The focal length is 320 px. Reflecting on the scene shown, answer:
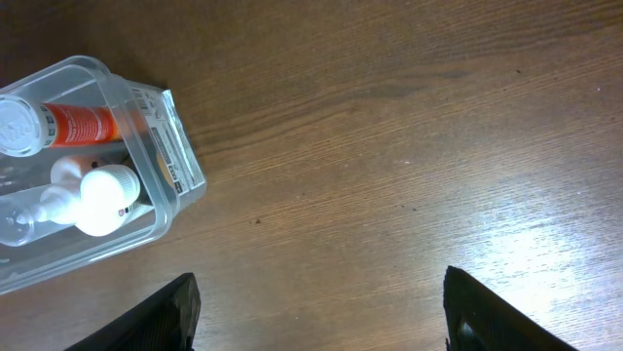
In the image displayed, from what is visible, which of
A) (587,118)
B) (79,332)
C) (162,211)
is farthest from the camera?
(79,332)

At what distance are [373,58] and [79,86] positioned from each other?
230 mm

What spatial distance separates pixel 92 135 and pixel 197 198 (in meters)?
0.107

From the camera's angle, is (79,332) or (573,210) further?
(79,332)

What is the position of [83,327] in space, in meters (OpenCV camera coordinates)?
(-0.265, 0.180, 0.368)

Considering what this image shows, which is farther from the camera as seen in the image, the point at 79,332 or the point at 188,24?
the point at 79,332

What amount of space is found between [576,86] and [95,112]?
38.1 centimetres

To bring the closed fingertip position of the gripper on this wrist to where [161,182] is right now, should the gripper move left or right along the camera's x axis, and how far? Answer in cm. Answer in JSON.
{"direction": "left", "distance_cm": 10.5}

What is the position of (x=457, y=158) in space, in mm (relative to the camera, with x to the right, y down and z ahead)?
(135, -14, 286)

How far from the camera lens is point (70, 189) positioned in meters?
0.208

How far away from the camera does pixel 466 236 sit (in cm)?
29.8

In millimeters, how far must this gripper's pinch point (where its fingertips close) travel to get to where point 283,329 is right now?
278

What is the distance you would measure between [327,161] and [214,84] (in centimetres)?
12.9

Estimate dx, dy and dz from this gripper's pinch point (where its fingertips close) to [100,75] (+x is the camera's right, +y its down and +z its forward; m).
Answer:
(-0.138, -0.100, 0.113)

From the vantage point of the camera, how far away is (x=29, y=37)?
1.021 feet

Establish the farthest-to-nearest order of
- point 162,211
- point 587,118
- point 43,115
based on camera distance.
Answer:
point 587,118, point 162,211, point 43,115

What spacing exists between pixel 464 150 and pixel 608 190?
0.129 m

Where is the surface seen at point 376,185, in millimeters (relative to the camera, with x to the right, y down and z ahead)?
(64, 11, 299)

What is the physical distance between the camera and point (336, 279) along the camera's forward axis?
0.321 metres

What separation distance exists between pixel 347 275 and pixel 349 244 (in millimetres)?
34

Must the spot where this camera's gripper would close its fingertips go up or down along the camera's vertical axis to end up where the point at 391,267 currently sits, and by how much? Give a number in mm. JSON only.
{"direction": "down", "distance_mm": 57}

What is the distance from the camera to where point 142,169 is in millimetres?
216

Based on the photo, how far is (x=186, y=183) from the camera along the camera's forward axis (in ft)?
0.870

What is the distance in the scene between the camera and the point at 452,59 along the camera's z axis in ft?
0.892

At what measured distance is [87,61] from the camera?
207 millimetres

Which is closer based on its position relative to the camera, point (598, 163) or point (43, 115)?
point (43, 115)

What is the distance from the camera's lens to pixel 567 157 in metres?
0.275
